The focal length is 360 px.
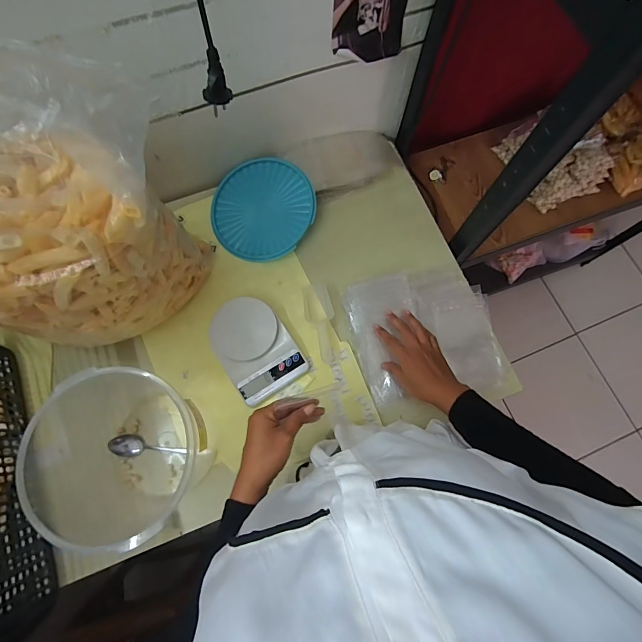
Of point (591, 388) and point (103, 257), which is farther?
point (591, 388)

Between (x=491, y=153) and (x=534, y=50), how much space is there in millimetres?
290

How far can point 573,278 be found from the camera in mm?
1477

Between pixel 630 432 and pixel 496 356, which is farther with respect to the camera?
pixel 630 432

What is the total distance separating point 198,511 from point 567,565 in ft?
1.890

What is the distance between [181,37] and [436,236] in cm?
52.4

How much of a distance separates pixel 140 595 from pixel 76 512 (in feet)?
2.464

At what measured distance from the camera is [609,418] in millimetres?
1437

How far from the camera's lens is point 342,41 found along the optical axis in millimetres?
549

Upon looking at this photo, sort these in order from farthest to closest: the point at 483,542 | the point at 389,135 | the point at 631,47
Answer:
the point at 389,135 → the point at 631,47 → the point at 483,542

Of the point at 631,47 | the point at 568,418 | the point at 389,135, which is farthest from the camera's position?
the point at 568,418

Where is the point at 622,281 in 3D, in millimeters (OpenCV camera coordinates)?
(1263, -167, 1494)

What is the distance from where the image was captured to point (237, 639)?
0.209 metres

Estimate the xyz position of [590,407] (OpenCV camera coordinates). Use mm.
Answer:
(1123, 359, 1486)

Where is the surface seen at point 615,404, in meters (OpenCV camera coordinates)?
(1.158, 0.328, 1.405)

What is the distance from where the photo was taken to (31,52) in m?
0.323

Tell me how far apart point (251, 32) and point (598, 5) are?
411 millimetres

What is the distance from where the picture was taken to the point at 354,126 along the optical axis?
0.748 metres

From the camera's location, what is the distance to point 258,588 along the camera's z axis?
0.761 ft

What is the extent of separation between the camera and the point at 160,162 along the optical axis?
0.646m

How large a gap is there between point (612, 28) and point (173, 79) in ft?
1.728

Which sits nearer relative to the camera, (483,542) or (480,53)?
(483,542)

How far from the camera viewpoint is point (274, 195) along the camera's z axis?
70.5 centimetres
